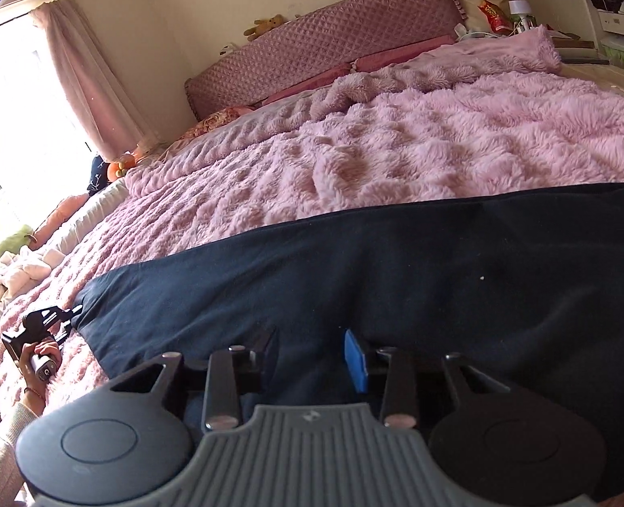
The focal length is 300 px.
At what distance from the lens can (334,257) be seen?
216mm

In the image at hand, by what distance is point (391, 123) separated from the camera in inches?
17.81

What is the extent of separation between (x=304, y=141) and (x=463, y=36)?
150.4 centimetres

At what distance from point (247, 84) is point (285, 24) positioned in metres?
0.54

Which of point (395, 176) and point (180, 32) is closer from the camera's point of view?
point (395, 176)

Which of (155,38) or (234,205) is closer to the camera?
(234,205)

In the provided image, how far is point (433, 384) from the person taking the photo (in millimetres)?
78

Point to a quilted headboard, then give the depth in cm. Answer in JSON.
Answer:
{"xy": [316, 44], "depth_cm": 164.3}

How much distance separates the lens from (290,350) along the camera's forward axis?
167mm

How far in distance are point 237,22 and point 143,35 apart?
0.78 metres

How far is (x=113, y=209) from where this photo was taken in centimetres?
142.5

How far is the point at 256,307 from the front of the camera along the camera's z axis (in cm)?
21.5

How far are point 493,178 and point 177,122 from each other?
236.6 cm

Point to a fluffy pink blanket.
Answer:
(437, 137)

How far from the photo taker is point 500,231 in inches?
6.29

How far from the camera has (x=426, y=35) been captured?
136.1cm

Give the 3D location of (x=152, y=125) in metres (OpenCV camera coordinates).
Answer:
(-1.084, -0.885, 1.743)

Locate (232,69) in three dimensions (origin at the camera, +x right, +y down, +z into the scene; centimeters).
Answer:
(-58.8, -138.1, 193.0)

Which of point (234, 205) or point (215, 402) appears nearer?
point (215, 402)
